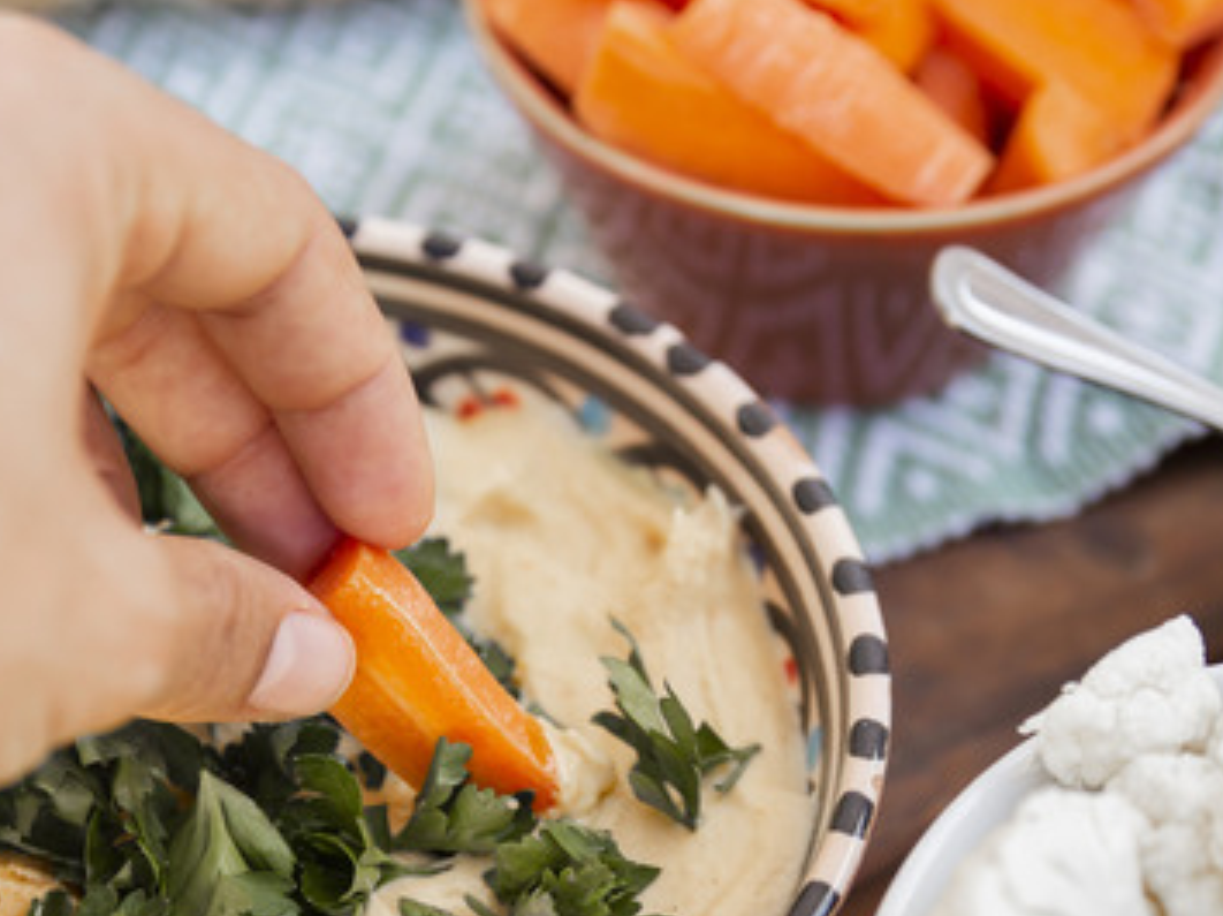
Seen from the camera, of the fresh parsley garnish seen at (323, 855) and the orange carrot seen at (696, 119) the further one is the orange carrot.
Seen from the camera, of the surface at (291, 88) and the metal spoon the further one is the surface at (291, 88).
Seen from the camera, of the surface at (1114, 496) and the surface at (696, 516) the further one is the surface at (1114, 496).
The z-distance from the camera to the surface at (1200, 267) is 58 cm.
Taking depth into account, the metal spoon seen at (1176, 392) and the orange carrot seen at (696, 119) are 11 cm apart.
Going straight from the surface at (696, 516) to the fresh parsley garnish seen at (323, 855) covers 9 cm.
